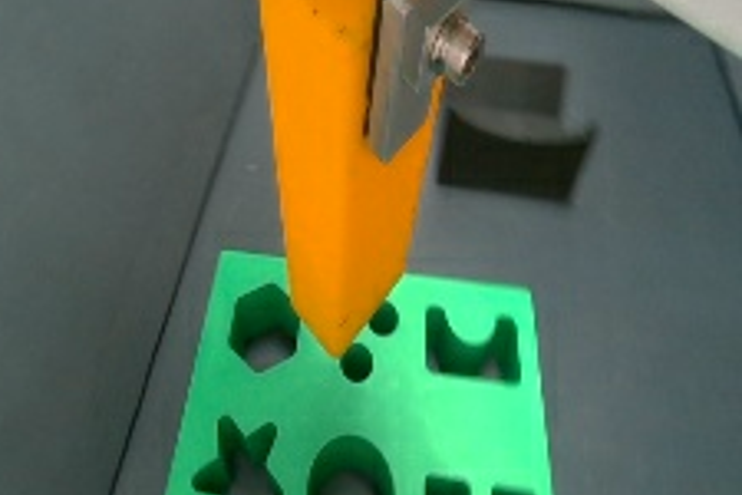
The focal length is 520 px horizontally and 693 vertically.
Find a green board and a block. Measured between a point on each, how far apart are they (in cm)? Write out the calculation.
Green board: at (436, 410), depth ≈ 33.0 cm
Block: at (347, 216), depth ≈ 15.9 cm
Gap across the image ≈ 12.4 cm
Depth gap = 33.0 - 15.9 = 17.1 cm
Total distance = √(gap across the image² + depth gap²) = √(12.4² + 17.1²) = 21.1 cm
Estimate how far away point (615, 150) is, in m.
0.494
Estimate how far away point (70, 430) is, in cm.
34.8
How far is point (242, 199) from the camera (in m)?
0.485
